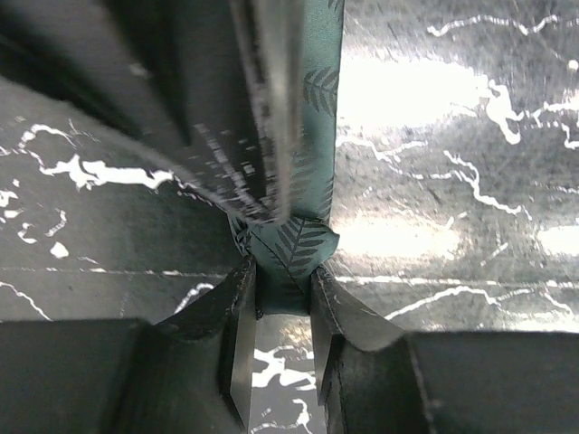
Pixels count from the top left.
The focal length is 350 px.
**If I'm looking through this camera, how far away is the spot at pixel x=551, y=206? Tell me briefly.**
That's 15cm.

**Given 10cm, is the spot at pixel x=131, y=124 nearer the camera than that? True or false?**
True

**What's the range from the camera to the spot at pixel x=338, y=335? Tell me briefly.**
Around 7cm.

